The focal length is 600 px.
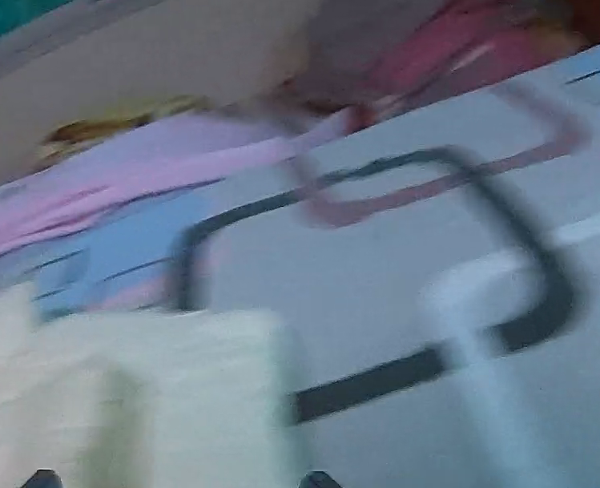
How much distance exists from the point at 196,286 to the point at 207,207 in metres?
0.12

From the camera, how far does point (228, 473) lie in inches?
9.18

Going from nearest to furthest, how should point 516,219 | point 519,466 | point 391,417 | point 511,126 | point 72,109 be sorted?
point 519,466, point 391,417, point 516,219, point 511,126, point 72,109

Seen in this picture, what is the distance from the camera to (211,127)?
831mm

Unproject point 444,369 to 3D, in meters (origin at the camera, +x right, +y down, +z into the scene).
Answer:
(0.074, 0.060, 0.287)

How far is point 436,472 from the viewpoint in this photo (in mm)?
237

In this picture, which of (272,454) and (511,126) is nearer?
(272,454)

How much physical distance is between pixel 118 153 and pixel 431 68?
70.1 centimetres

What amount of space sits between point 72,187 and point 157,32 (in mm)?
1115

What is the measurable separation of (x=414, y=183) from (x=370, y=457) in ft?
0.81

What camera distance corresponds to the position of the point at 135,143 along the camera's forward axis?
0.81 m

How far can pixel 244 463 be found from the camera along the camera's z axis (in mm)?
235

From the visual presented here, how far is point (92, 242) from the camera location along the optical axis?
0.54 m

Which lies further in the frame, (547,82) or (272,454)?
(547,82)

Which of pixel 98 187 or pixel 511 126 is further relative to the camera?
pixel 98 187

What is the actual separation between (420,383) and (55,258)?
40.0 cm

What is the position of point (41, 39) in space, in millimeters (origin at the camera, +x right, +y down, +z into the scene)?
(-738, -641, 1597)

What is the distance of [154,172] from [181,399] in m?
0.46

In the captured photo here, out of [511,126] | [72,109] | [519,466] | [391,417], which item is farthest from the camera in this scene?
[72,109]

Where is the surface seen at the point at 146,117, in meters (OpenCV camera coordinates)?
(-0.388, -0.338, 1.497)

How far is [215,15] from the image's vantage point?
1.69 m

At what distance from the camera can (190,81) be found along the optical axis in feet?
5.71

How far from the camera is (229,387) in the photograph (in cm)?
27.9
